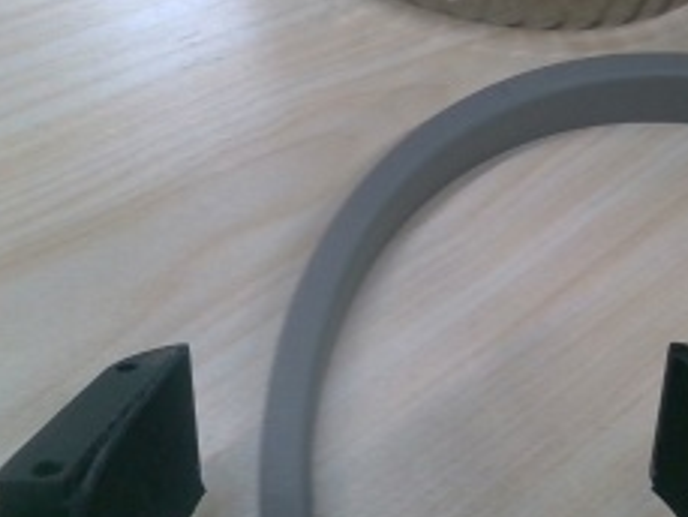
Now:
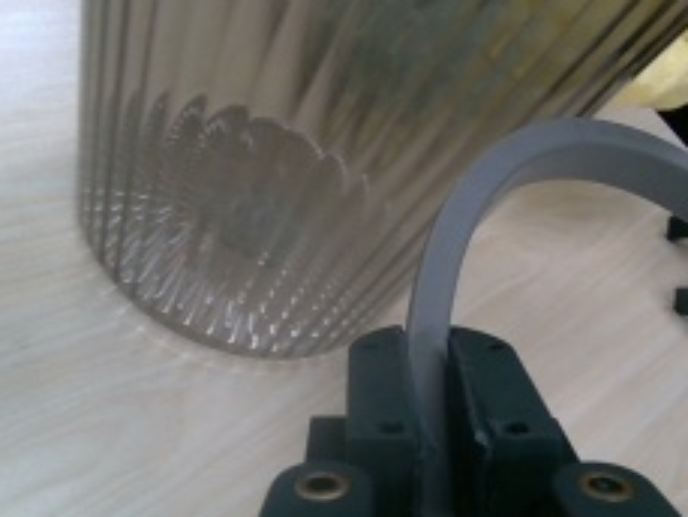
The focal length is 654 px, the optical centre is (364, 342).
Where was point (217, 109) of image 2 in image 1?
out of view
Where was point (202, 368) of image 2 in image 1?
[467, 54]
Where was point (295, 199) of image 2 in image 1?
out of view
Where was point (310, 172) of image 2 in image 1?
out of view
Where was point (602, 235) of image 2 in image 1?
out of view
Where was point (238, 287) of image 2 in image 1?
out of view
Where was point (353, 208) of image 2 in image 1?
out of view
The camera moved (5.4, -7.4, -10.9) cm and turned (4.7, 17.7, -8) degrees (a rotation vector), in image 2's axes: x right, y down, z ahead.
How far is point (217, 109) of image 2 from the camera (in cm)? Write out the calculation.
In image 1: out of view, so can't triangulate
Estimated depth ≈ 18.7 cm
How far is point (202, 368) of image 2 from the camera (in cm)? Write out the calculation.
In image 1: (467, 54)
Lens distortion: small
Corrected for the turn = (467, 54) rotated by (-4.7, -17.7, 8) degrees = (298, 121)
Disparity in y = 121 − 368 = -247 px
Pixels from centre = 121 − 342 = -221 px
Depth = (focal length × move down − pixels from centre × move ahead) ÷ disparity = (654 × (-7.4) − (-221) × (-10.9)) ÷ (-247) = (-4839.6 − 2408.9) ÷ (-247) = -7248.5 ÷ (-247) = 29.3 cm
